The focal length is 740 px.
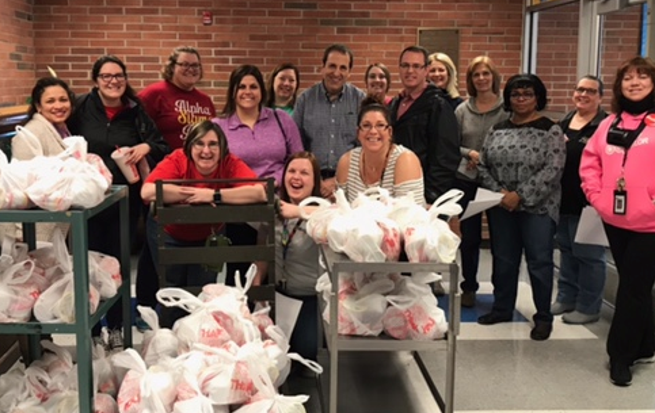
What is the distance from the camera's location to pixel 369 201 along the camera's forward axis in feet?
8.70

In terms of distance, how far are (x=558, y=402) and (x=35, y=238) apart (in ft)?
7.75

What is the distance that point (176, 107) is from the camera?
4082mm

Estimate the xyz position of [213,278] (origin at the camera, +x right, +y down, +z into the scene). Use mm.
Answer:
(-554, 349, 3580)

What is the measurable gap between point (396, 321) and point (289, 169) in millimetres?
934

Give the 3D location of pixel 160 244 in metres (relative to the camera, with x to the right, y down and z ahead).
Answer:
(-0.62, 0.14, 2.75)

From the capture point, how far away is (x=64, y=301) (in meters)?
2.34

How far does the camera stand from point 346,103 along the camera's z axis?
13.4 feet

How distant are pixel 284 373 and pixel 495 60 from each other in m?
4.71

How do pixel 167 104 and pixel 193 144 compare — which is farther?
pixel 167 104

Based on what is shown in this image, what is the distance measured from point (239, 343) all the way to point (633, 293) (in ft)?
6.35

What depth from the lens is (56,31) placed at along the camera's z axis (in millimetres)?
6183

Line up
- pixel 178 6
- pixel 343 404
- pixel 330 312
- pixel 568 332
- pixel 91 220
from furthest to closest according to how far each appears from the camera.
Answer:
pixel 178 6
pixel 568 332
pixel 91 220
pixel 343 404
pixel 330 312

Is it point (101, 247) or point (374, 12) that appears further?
point (374, 12)

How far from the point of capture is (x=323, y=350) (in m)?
3.27

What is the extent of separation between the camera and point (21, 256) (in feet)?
8.42

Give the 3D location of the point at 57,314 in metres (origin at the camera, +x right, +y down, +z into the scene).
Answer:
(-0.86, 0.35, 2.34)

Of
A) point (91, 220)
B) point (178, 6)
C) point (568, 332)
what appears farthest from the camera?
point (178, 6)

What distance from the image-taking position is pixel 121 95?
140 inches

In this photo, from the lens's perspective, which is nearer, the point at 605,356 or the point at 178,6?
the point at 605,356

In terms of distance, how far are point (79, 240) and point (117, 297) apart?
1.70 feet

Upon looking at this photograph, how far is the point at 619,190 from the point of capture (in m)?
3.35

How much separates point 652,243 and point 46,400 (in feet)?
8.47
